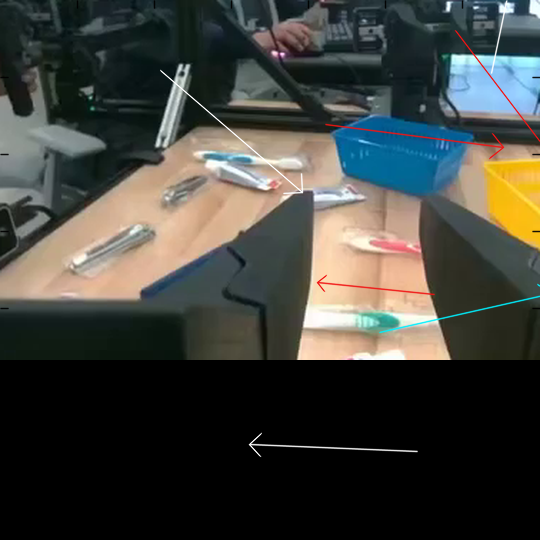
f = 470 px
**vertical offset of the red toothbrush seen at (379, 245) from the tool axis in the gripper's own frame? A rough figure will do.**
down: 0.20 metres

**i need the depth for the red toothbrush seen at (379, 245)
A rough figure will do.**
0.44 metres

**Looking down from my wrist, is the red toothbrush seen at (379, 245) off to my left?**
no

